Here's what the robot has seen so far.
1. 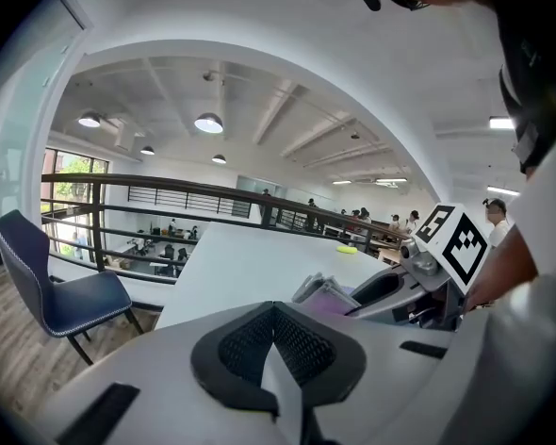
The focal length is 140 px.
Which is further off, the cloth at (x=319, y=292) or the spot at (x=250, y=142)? the spot at (x=250, y=142)
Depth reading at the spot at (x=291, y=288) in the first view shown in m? 0.31 m
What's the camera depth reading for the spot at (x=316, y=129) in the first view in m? 4.23 m
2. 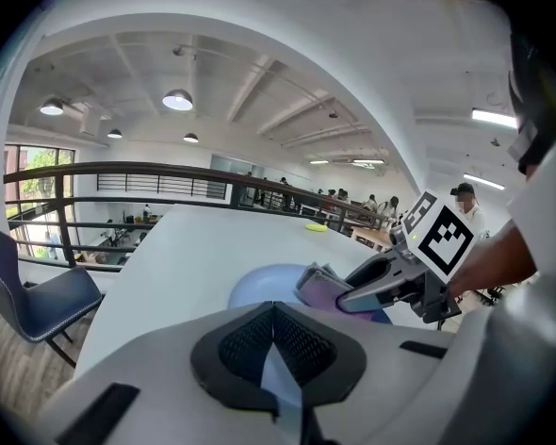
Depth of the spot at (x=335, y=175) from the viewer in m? 6.25 m
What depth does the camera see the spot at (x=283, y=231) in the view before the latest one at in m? 1.09 m
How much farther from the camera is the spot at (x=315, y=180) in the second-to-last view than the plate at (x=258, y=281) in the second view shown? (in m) 6.53 m
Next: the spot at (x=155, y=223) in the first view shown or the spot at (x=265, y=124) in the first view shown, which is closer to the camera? the spot at (x=265, y=124) in the first view shown
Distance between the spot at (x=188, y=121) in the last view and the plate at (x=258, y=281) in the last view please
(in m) 7.13 m
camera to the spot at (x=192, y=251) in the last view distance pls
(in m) 0.31 m
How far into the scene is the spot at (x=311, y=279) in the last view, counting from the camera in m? 0.20 m
